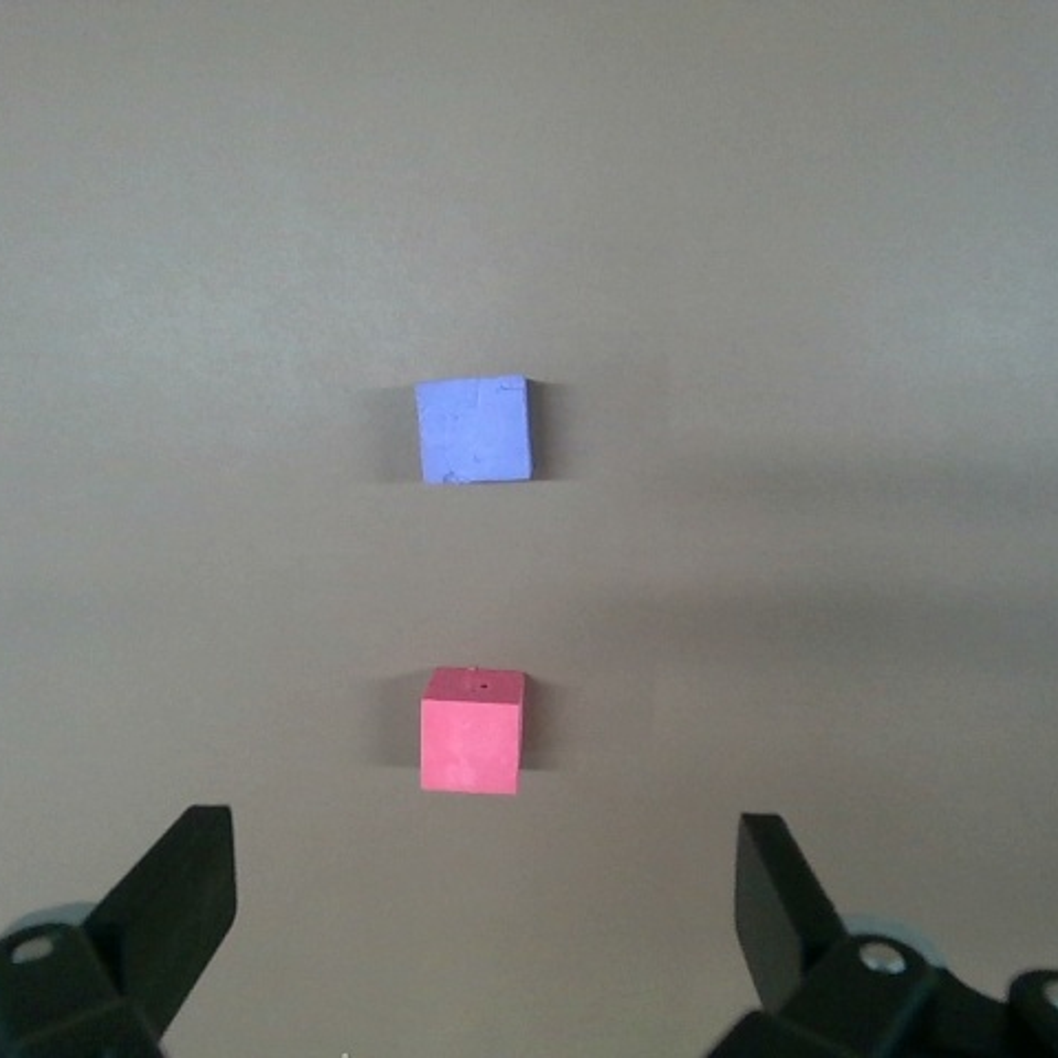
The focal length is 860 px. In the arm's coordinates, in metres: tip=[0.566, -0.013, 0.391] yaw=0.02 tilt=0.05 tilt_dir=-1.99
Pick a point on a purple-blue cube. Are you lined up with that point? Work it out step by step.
Purple-blue cube: pixel (477, 439)
Where the gripper would land: (537, 554)
Offset right in the image ~ -0.031 m
Offset up in the image ~ 0.076 m
Image right, in the arm's axes = (cos(yaw), sin(yaw)) = (cos(0.02), sin(0.02)) = (1.000, 0.020)
Image up, in the arm's axes = (-sin(yaw), cos(yaw)) = (-0.020, 1.000)
Move = offset right * image right + offset up * image up = -0.031 * (1.000, 0.020) + 0.076 * (-0.020, 1.000) = (-0.033, 0.075) m
New position = tip + move = (0.566, -0.013) + (-0.033, 0.075) = (0.533, 0.062) m
Distance to move = sqrt((-0.033)**2 + 0.075**2) = 0.082 m
Lined up (within 0.02 m)? 0.082 >= 0.02, so no
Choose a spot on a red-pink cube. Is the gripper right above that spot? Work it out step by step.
Red-pink cube: pixel (472, 706)
Where the gripper would land: (537, 554)
Offset right in the image ~ -0.040 m
Offset up in the image ~ -0.084 m
Image right, in the arm's axes = (cos(yaw), sin(yaw)) = (cos(0.02), sin(0.02)) = (1.000, 0.020)
Image up, in the arm's axes = (-sin(yaw), cos(yaw)) = (-0.020, 1.000)
Move = offset right * image right + offset up * image up = -0.040 * (1.000, 0.020) + (-0.084) * (-0.020, 1.000) = (-0.038, -0.085) m
New position = tip + move = (0.566, -0.013) + (-0.038, -0.085) = (0.528, -0.098) m
Distance to move = sqrt((-0.038)**2 + (-0.085)**2) = 0.093 m
Lined up (within 0.02 m)? 0.093 >= 0.02, so no
